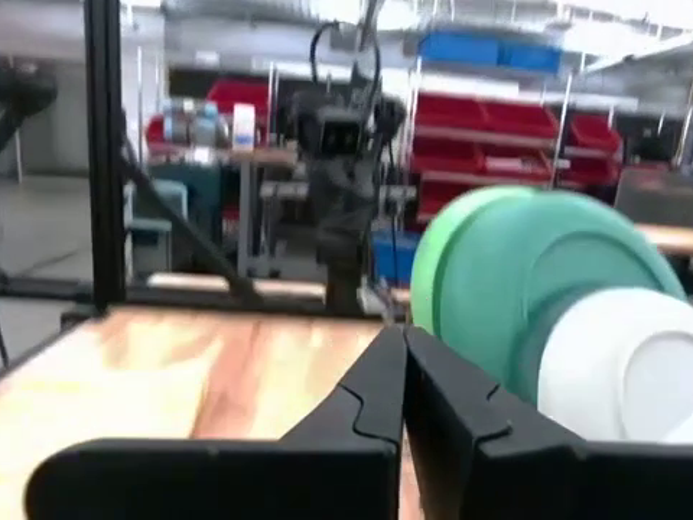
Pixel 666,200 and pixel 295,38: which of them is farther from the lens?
Pixel 295,38.

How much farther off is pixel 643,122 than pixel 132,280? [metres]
Close to 3.31 meters.

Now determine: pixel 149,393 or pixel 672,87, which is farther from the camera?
Pixel 672,87 lies farther out.

